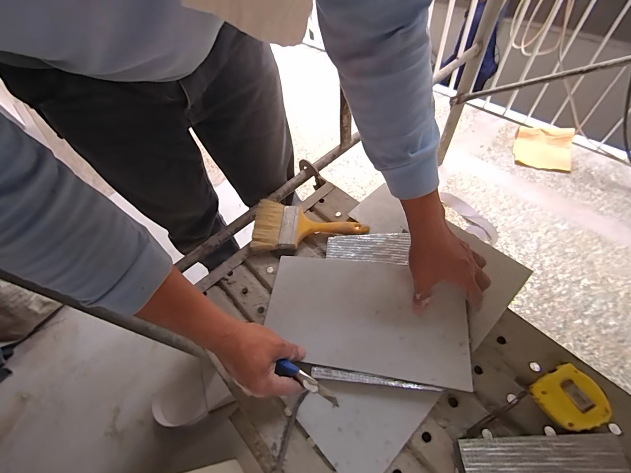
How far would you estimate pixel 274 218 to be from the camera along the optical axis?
57.0 cm

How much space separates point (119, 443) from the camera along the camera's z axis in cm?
83.0

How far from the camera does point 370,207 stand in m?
0.584

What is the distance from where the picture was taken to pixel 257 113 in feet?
1.660

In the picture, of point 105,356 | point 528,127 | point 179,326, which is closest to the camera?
point 179,326

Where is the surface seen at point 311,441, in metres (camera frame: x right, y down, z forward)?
(-0.005, 0.284, 0.402)

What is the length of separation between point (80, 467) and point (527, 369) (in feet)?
3.650

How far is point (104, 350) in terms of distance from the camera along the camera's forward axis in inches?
38.19

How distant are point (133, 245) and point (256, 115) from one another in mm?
318

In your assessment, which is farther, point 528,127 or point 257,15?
point 528,127

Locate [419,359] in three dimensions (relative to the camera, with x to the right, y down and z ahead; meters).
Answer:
(0.147, 0.174, 0.412)

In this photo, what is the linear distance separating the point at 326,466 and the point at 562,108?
1490 mm

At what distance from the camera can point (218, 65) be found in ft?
1.389

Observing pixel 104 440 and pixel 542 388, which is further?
pixel 104 440

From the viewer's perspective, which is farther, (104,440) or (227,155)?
(104,440)

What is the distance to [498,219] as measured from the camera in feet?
3.715

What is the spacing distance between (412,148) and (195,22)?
241 mm

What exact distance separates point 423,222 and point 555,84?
130.1 cm

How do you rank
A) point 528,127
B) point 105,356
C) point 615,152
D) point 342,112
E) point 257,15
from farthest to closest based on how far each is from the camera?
point 528,127
point 615,152
point 105,356
point 342,112
point 257,15

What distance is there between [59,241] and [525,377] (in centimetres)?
57.9

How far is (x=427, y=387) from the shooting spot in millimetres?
397

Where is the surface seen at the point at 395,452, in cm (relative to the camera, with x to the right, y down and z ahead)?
(10.4, 28.2, 38.0)

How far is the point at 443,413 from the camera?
0.404 metres
